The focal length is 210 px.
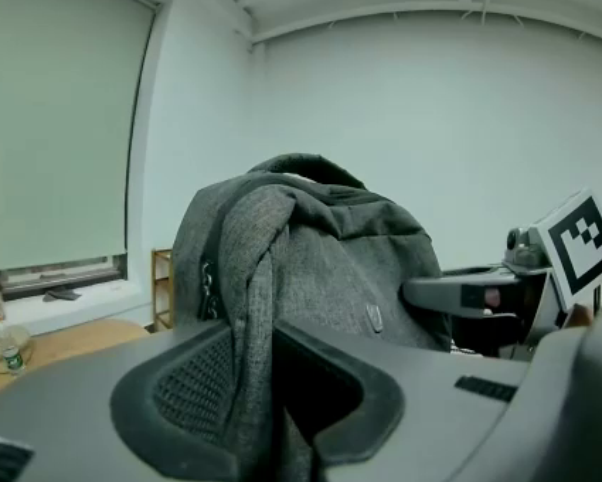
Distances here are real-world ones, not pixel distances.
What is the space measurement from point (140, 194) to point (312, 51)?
7.641 feet

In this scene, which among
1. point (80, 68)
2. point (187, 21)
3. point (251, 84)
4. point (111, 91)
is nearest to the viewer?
point (80, 68)

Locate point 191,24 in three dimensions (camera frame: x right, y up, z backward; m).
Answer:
(-0.907, 1.980, -1.215)

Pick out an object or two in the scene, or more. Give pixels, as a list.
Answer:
- grey strap (259, 323)

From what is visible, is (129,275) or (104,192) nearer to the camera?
(104,192)

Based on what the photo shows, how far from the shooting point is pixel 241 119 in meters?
2.119

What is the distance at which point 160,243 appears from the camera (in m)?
1.509

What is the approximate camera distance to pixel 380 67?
5.582ft

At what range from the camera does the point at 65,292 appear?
3.391ft

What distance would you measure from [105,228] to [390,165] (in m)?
2.469

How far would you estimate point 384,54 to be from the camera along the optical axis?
5.440 feet

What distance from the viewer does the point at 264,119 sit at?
7.264ft

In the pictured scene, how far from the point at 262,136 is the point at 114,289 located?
217.1cm

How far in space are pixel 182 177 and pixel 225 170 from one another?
0.571m

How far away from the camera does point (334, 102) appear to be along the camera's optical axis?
1.919 m

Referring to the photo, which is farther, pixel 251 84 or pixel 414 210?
pixel 251 84

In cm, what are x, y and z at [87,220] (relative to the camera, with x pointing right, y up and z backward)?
(-155.7, 11.1, -110.0)

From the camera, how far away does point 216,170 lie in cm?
192.7
